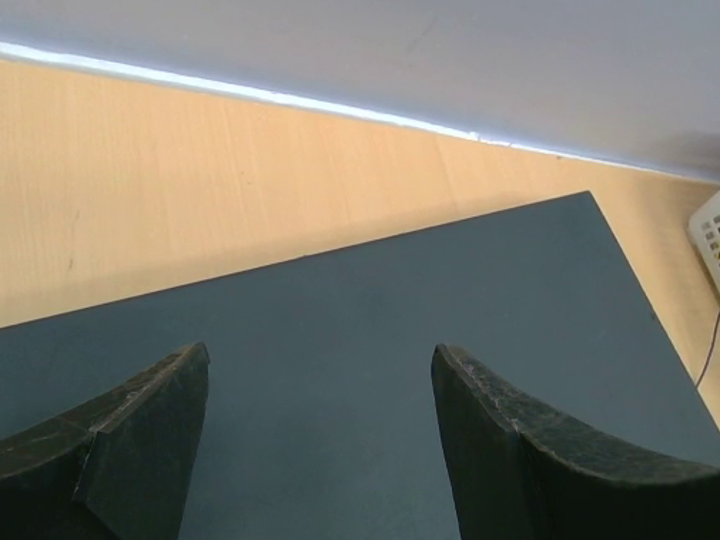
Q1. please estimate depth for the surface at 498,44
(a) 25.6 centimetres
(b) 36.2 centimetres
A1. (b)

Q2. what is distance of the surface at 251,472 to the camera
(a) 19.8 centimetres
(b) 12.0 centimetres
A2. (a)

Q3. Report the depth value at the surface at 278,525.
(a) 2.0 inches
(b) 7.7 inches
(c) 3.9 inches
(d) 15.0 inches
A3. (b)

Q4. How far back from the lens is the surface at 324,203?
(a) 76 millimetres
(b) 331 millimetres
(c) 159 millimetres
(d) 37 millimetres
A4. (b)

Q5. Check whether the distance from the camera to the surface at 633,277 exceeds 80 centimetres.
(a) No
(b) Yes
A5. (a)

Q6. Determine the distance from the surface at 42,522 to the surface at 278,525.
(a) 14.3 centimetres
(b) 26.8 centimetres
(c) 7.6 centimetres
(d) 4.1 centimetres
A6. (a)

